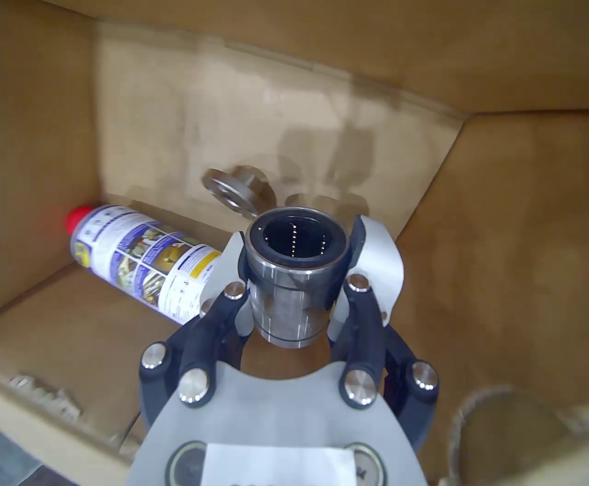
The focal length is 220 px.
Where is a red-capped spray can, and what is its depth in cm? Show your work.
Position in the image: (139, 257)
Edges: (123, 291), (156, 221)
Size in the image = √((156 − 123)² + (291 − 221)²) = 77 px
True size ≈ 6.2 cm
Depth = focal length × true size ÷ size in the image = 220 × 6.2 ÷ 77 = 17.7 cm
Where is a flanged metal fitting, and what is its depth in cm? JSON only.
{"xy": [238, 189], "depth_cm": 14.9}
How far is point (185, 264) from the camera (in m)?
0.160
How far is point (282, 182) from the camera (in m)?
0.181
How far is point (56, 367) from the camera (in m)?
0.135
